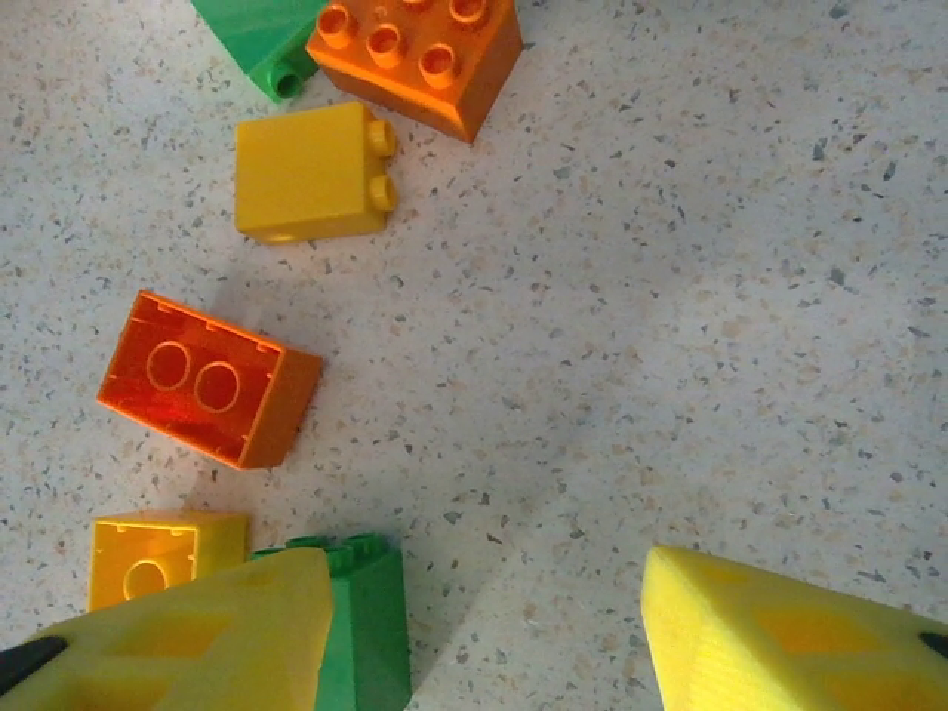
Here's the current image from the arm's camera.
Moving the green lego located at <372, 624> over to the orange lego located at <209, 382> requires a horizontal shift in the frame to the left.
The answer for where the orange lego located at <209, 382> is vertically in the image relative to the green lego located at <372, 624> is up.
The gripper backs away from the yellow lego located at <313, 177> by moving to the right.
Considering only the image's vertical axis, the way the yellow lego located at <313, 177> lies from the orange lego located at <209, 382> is up.
